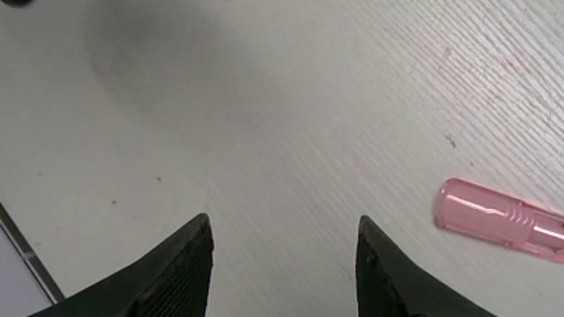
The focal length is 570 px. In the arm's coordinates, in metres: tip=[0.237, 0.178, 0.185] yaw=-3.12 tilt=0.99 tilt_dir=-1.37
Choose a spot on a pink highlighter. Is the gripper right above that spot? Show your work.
Pink highlighter: pixel (468, 208)
Going straight down, the gripper lands at: (374, 221)
Offset right in the picture ≈ 0.050 m
Offset up in the picture ≈ 0.008 m
Picture right, in the arm's axes = (cos(yaw), sin(yaw)) = (cos(-3.12), sin(-3.12)) = (-1.000, -0.022)
Picture up, in the arm's axes = (-sin(yaw), cos(yaw)) = (0.022, -1.000)
Move = offset right × picture right + offset up × picture up = 0.050 × (-1.000, -0.022) + 0.008 × (0.022, -1.000) = (-0.050, -0.009) m
New position = tip + move = (0.237, 0.178) + (-0.050, -0.009) = (0.187, 0.169) m
Distance to move = √((-0.050)² + (-0.009)²) = 0.051 m
Lined up (within 0.02 m)? 0.051 ≥ 0.02, so no
